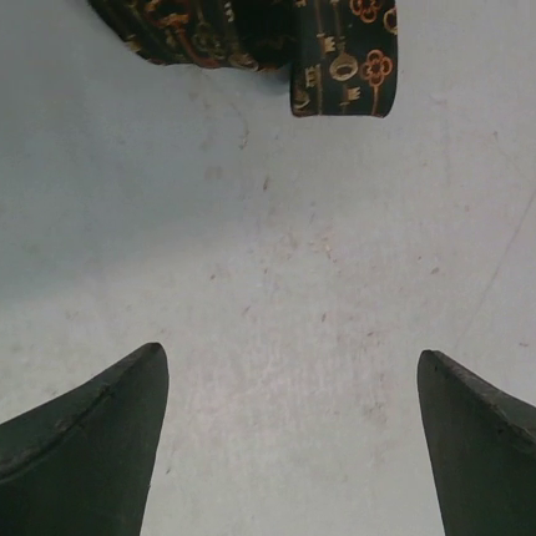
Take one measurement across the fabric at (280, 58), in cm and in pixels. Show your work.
Actual span ≈ 8.2 cm
Edges: (143, 58), (395, 58)
Span in pixels = 395 - 143 = 252 px
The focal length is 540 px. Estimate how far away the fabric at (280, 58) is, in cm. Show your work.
Distance = focal length * actual span / span in pixels = 540 * 8.2 / 252 = 17.6 cm
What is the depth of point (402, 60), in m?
0.224
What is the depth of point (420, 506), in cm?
28.1
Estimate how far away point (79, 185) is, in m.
0.185
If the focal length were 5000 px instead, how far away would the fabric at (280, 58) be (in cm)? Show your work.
Distance = focal length * actual span / span in pixels = 5000 * 8.2 / 252 = 162.7 cm
